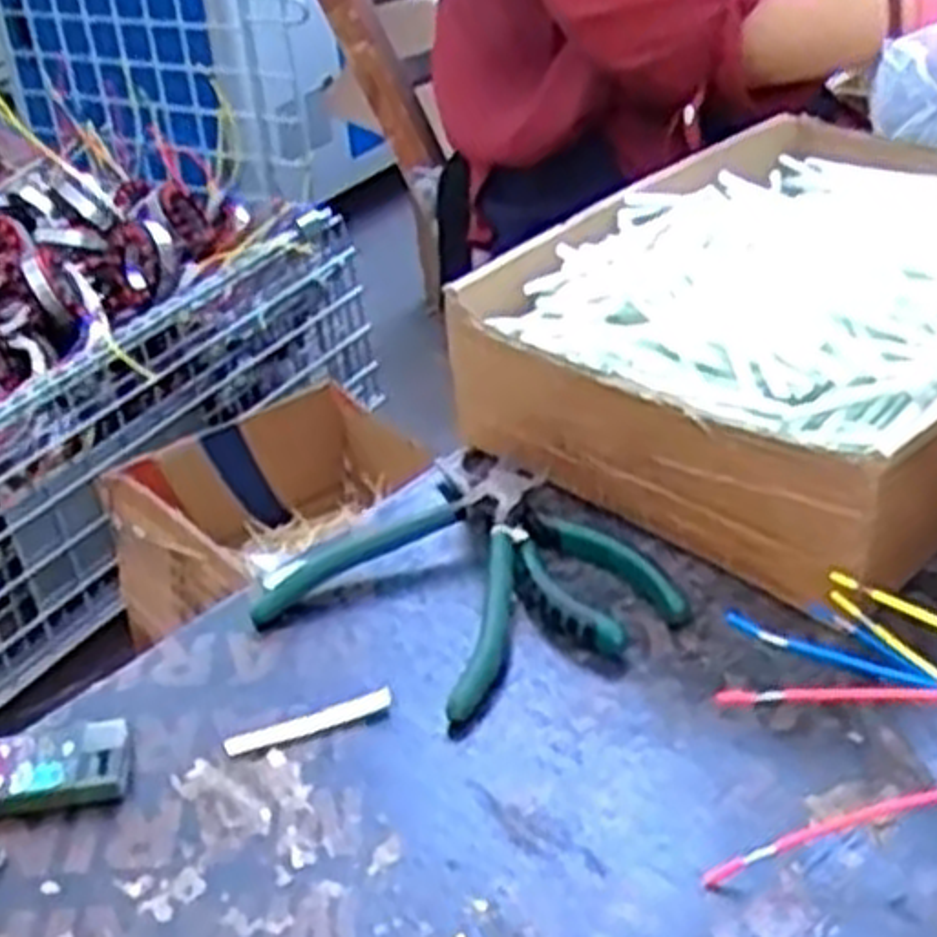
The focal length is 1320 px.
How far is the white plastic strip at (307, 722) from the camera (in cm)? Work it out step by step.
Endpoints: (224, 752), (391, 697)
Physical span ≈ 7.1 cm
Span in the image = sqrt((391 - 224)^2 + (752 - 697)^2) = 176 px
Depth = focal length * physical span / span in the image = 1320 * 7.1 / 176 = 53.2 cm
